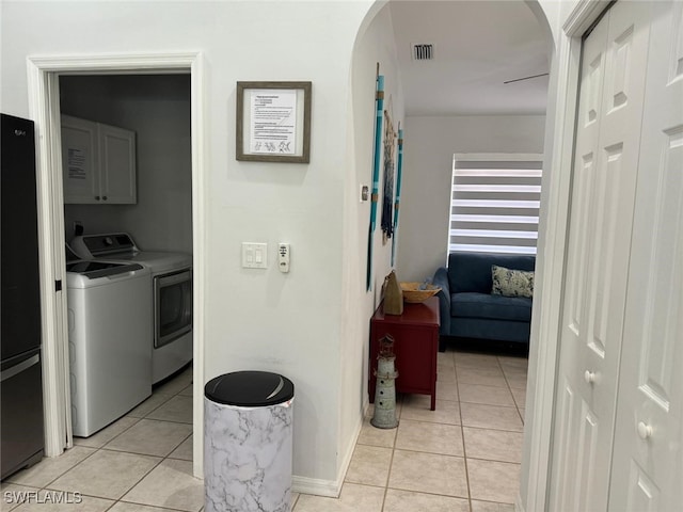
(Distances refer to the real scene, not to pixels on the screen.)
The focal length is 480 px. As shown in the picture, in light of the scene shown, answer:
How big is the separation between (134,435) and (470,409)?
7.25ft

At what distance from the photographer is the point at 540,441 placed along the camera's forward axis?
190cm

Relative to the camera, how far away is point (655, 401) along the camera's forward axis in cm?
107

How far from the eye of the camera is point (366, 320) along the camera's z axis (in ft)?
10.5

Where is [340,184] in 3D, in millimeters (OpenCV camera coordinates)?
(-2, -318, 2100)

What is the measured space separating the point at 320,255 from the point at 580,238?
1.05 m

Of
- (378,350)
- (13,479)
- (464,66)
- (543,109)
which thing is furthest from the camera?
(543,109)

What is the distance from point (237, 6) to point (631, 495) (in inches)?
89.3

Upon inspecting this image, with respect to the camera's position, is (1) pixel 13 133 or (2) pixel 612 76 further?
(1) pixel 13 133

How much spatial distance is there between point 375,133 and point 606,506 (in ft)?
7.50

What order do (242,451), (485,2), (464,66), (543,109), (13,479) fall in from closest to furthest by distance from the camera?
(242,451), (13,479), (485,2), (464,66), (543,109)

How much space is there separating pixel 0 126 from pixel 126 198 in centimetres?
170

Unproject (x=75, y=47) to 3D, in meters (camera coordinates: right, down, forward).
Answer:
(-1.27, -0.99, 2.27)

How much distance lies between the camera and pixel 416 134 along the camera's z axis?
18.4 feet

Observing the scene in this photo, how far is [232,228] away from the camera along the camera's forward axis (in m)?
2.23

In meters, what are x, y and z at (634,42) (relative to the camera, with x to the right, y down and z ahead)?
(0.78, -0.57, 1.27)

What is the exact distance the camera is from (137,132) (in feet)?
13.1

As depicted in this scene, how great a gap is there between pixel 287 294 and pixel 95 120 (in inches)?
104

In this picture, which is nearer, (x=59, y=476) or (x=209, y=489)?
(x=209, y=489)

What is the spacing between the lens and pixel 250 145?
2.15 metres

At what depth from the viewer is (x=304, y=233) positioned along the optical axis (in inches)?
85.2

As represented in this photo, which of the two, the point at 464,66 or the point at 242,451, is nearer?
the point at 242,451

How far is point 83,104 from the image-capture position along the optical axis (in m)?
3.64
